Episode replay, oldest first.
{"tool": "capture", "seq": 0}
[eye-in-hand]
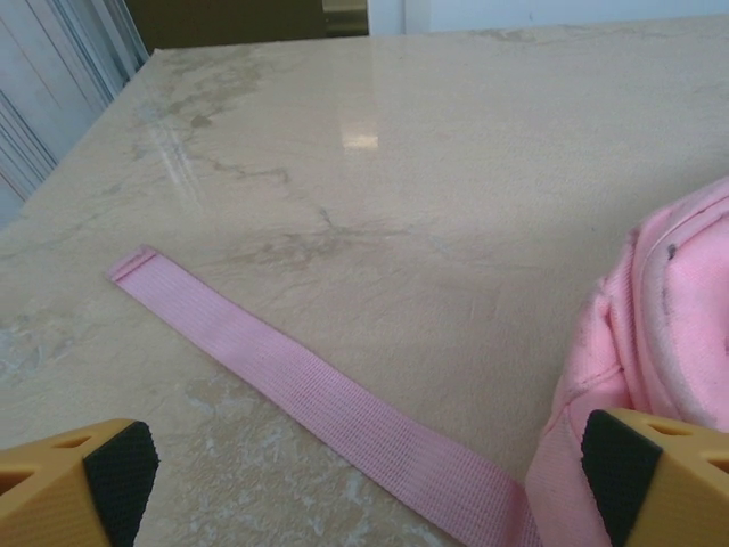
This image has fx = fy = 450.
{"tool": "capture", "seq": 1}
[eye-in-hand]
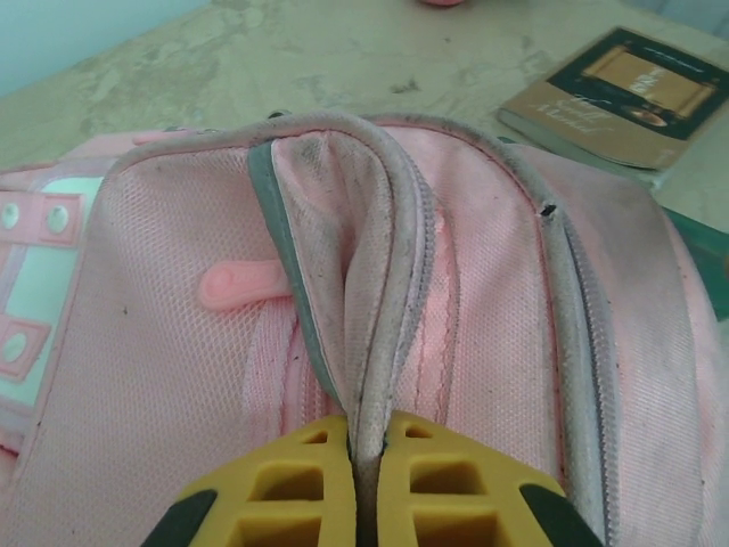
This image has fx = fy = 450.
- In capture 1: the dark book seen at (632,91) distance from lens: 412 millimeters
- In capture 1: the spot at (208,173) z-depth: 122 millimeters
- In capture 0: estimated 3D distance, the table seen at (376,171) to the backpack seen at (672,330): 189 millimeters
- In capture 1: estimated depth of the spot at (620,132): 376 millimeters
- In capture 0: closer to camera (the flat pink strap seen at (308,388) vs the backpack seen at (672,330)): the backpack
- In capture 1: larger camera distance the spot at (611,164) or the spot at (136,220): the spot at (611,164)
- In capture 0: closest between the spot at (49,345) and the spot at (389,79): the spot at (49,345)
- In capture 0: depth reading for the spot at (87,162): 307 millimeters
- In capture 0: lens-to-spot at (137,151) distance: 309 millimeters
